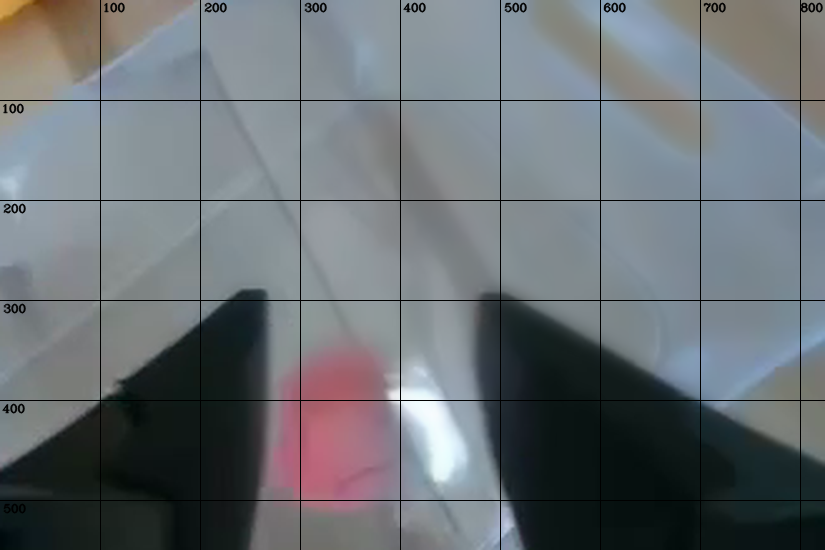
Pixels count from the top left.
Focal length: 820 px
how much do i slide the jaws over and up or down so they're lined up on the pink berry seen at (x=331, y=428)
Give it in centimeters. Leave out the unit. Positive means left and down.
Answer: [+0, +8]
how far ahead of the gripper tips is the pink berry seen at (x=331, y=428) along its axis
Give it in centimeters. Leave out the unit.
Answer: 9
